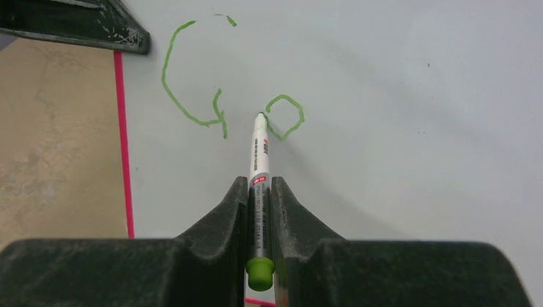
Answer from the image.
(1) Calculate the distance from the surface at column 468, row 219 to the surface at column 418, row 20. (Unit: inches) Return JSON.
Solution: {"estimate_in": 6.0}
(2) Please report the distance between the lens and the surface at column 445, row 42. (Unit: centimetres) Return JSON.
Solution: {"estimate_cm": 19.1}
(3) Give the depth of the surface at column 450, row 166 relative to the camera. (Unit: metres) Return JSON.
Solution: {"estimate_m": 0.224}
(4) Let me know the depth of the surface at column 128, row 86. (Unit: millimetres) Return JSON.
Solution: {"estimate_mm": 226}
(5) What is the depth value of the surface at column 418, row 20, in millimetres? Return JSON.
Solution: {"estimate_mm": 188}
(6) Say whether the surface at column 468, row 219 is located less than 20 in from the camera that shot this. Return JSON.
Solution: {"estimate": true}
